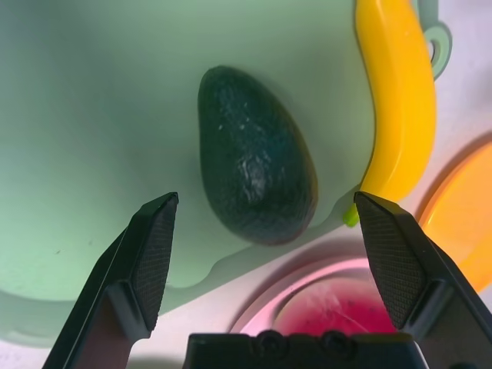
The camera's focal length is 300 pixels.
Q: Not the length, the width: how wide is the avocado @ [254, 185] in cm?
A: 5.6 centimetres
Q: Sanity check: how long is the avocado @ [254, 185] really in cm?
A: 9.6 centimetres
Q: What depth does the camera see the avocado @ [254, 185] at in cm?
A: 14.3 centimetres
